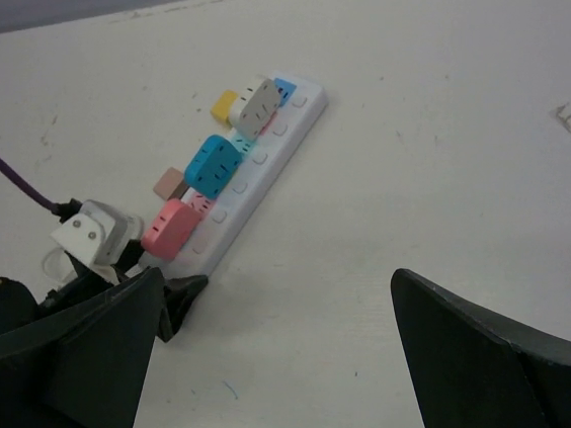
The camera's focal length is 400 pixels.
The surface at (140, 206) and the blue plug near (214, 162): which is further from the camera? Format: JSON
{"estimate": "surface at (140, 206)"}
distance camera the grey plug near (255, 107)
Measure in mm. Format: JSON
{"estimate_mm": 449}
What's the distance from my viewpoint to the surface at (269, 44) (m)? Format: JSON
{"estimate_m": 0.561}
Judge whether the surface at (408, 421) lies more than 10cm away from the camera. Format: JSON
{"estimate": true}
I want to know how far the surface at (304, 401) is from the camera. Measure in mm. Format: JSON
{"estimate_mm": 396}
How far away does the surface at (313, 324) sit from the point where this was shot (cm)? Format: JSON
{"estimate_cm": 42.0}
